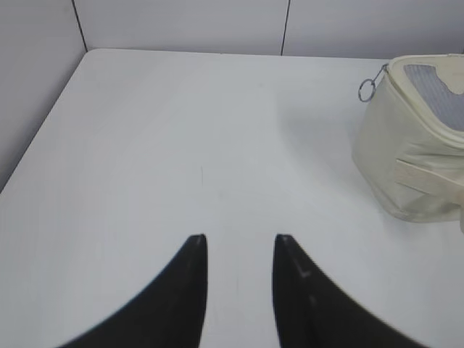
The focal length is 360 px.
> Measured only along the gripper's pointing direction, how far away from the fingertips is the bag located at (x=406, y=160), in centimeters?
25.5
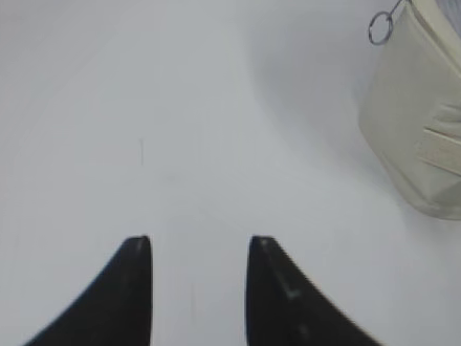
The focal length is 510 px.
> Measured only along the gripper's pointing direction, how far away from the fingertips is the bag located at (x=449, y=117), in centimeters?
24.6
